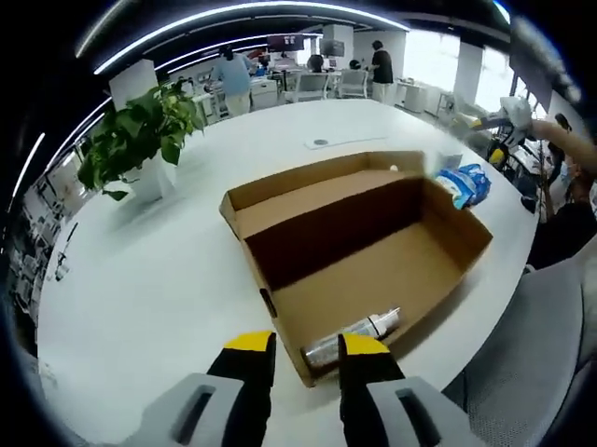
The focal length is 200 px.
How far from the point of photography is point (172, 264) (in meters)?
0.286

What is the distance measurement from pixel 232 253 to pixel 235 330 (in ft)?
0.400

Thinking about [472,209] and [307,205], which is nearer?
[307,205]

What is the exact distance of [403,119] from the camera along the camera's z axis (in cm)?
71.6

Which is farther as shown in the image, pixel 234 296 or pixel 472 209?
pixel 472 209

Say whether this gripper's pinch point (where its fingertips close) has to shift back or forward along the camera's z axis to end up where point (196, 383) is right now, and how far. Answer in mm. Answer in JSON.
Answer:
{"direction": "back", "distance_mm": 75}

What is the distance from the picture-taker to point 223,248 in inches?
11.91

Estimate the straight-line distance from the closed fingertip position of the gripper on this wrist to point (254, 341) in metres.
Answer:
0.042

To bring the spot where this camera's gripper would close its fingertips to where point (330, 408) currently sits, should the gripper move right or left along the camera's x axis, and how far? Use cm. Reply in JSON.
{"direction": "right", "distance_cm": 2.8}

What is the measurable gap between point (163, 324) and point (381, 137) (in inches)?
29.13

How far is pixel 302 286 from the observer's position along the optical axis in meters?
0.255

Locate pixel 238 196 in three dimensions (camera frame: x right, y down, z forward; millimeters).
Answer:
(-119, -78, 317)

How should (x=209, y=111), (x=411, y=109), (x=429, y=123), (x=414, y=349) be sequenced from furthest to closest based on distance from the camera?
(x=411, y=109), (x=429, y=123), (x=209, y=111), (x=414, y=349)

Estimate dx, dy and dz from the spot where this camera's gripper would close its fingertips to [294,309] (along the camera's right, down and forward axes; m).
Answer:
(-0.014, 0.034, 0.112)

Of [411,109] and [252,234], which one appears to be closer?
[252,234]

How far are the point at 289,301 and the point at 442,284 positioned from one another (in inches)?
8.92

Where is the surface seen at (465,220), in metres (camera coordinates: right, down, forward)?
(0.234, -0.033, 0.220)

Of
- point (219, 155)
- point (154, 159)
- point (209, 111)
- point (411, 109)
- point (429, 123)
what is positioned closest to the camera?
point (154, 159)

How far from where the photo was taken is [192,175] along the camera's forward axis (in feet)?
1.516

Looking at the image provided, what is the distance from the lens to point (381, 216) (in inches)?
11.15

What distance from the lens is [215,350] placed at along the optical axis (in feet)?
0.671

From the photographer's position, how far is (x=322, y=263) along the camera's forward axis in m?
0.275

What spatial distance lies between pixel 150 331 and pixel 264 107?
3085 millimetres

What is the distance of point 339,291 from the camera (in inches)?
9.78

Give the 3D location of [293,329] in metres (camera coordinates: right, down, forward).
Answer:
(-0.017, 0.104, 0.220)

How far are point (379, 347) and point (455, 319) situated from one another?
0.724 ft

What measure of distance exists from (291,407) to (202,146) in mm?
780
